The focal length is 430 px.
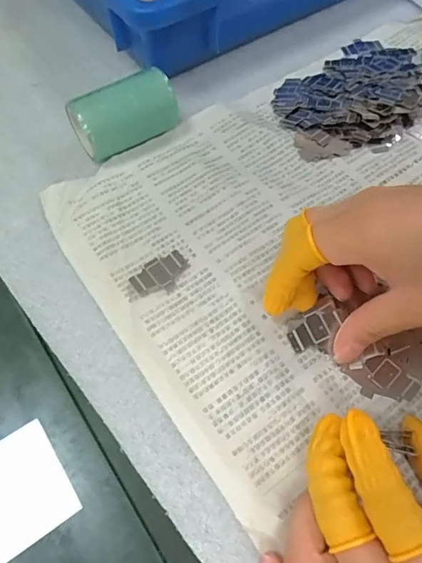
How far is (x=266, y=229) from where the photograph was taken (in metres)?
0.27

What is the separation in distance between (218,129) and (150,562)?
0.26 metres

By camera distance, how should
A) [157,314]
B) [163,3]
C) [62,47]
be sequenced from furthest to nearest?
1. [62,47]
2. [163,3]
3. [157,314]

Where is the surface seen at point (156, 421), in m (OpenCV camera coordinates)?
(-0.028, 0.071, 0.218)

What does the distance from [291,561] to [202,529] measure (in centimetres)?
4.4

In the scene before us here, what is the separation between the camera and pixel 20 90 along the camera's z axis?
0.33 m

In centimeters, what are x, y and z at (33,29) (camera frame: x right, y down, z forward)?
(-14.8, -21.0, 35.8)

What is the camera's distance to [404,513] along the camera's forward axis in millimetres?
160

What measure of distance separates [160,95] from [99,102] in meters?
0.04

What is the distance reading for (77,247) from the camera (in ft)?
0.86

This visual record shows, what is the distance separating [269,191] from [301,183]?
2.4 cm

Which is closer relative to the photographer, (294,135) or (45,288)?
(45,288)

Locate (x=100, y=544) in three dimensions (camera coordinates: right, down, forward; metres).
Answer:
(-0.050, 0.120, 0.194)

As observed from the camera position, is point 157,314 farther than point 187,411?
Yes

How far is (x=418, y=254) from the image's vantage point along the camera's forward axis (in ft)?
0.58

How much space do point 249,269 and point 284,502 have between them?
0.12m

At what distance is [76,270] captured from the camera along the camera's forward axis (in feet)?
0.84

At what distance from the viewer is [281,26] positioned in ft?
1.17

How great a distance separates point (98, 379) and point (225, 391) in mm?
68

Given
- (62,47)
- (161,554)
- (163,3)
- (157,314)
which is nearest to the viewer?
(161,554)

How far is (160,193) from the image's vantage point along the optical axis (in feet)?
0.93

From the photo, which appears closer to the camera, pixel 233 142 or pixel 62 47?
pixel 233 142

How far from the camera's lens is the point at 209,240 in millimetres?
267
